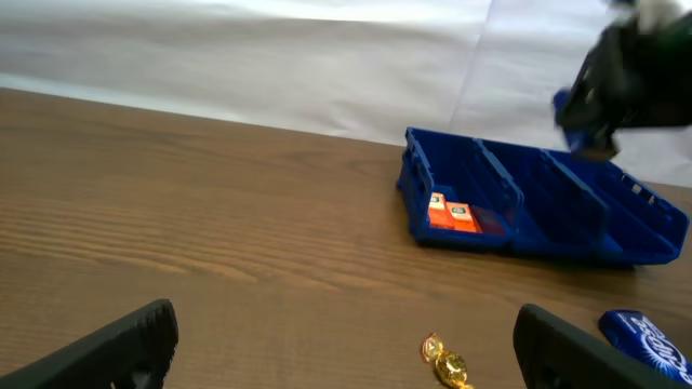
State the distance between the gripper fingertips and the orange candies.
I estimate 0.330 metres.
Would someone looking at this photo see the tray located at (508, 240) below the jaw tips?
No.
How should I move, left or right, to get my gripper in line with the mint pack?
Pretty sure it's right.
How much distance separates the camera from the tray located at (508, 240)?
Roughly 0.374 metres.
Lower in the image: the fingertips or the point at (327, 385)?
In the image, the point at (327, 385) appears lower than the fingertips.
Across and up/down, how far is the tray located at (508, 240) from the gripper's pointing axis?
Shift 0.166 metres right and 0.136 metres down.
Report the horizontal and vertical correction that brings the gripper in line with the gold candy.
Shift it 0.075 metres right and 0.157 metres down.
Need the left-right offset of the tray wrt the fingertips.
0.166 metres right, more or less.
